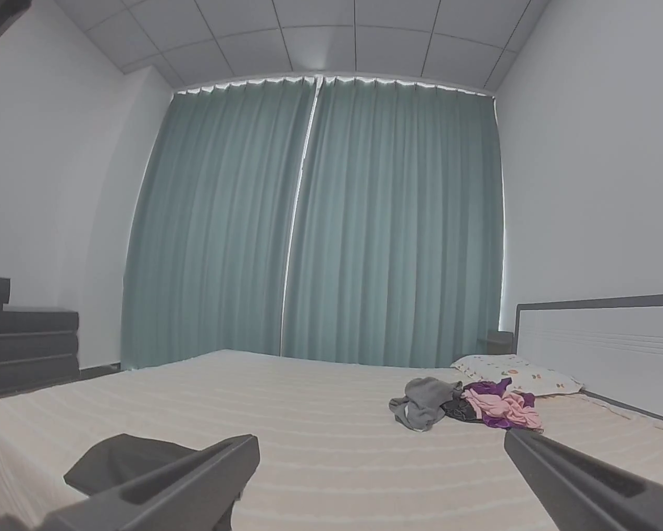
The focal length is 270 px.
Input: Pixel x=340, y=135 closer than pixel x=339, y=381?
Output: no
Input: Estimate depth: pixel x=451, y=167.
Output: approx. 2.08 metres
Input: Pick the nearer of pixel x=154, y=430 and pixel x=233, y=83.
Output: pixel x=154, y=430
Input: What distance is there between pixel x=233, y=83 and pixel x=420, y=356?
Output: approx. 3.15 metres
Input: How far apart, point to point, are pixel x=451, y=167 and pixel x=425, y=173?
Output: approx. 0.24 metres
